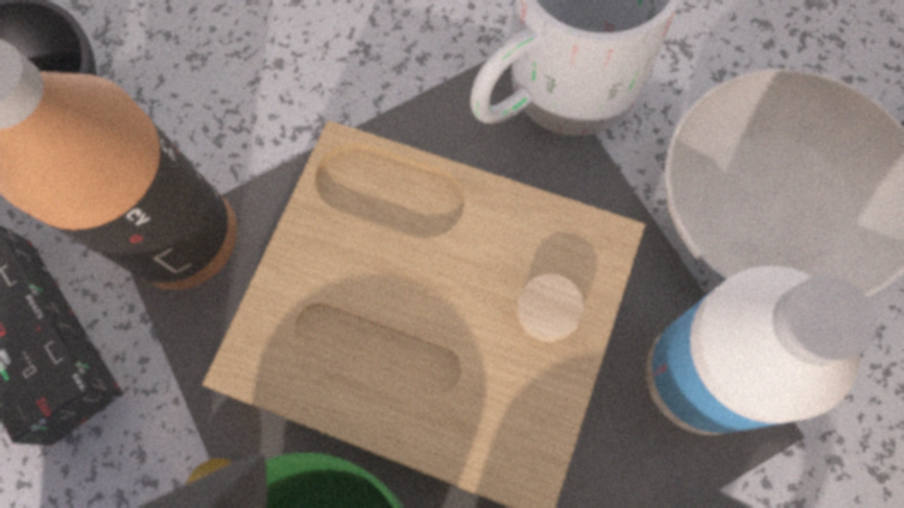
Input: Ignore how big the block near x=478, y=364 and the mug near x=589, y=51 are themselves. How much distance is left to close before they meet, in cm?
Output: around 3 centimeters
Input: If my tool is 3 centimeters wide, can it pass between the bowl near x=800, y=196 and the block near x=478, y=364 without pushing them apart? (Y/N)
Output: N
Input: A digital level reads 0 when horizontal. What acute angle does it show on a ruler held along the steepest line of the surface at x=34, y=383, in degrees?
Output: around 0 degrees
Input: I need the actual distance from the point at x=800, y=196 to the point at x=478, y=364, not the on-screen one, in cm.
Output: around 21 centimeters
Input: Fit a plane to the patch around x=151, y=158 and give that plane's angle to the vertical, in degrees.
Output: around 0 degrees
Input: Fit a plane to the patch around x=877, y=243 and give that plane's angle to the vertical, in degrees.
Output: around 51 degrees
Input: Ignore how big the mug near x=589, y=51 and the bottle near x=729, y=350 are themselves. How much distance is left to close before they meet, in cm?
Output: around 12 centimeters
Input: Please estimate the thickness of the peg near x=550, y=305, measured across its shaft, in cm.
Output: around 3 centimeters
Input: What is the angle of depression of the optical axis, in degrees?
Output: around 72 degrees
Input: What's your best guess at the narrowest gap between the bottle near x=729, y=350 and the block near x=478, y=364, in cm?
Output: around 3 centimeters
